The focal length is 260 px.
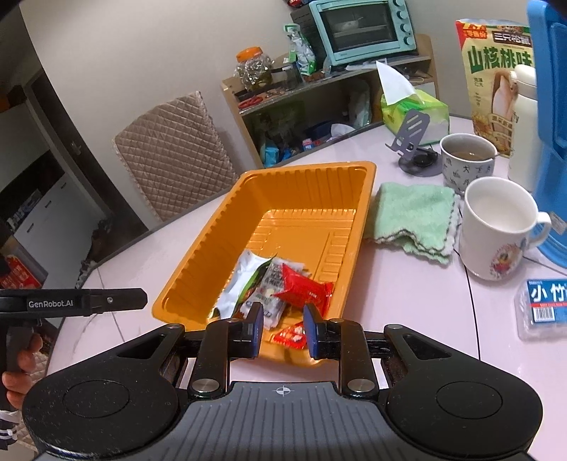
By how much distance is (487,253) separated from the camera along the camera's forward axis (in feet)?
0.644

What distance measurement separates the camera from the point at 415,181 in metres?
0.376

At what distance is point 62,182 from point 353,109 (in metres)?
2.894

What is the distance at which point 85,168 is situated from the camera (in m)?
2.339

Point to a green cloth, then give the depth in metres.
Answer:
[415,220], 0.287 metres

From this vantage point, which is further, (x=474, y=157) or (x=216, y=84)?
(x=216, y=84)

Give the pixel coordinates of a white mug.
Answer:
(496, 227)

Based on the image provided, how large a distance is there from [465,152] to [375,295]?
0.260 meters

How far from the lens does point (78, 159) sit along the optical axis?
7.384ft

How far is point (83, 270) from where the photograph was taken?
2.024 metres

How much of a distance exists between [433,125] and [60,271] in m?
2.703

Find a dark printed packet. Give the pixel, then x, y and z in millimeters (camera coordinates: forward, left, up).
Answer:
(273, 284), at (300, 11, -44)

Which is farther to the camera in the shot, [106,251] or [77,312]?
[106,251]

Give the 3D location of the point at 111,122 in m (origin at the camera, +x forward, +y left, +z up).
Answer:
(0.998, 0.841, 0.604)

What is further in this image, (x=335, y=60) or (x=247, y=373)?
(x=335, y=60)

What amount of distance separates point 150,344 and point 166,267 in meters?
0.401

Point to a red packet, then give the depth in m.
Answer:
(301,289), 0.263 m

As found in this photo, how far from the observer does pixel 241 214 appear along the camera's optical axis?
0.399 meters

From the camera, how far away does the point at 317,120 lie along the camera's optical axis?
125.4 cm

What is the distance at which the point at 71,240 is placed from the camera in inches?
79.90

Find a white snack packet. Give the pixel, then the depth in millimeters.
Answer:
(245, 273), 329 millimeters

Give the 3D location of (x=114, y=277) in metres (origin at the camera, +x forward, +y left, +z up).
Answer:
(0.488, 0.365, -0.070)

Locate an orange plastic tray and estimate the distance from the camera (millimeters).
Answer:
(220, 220), 367 millimeters
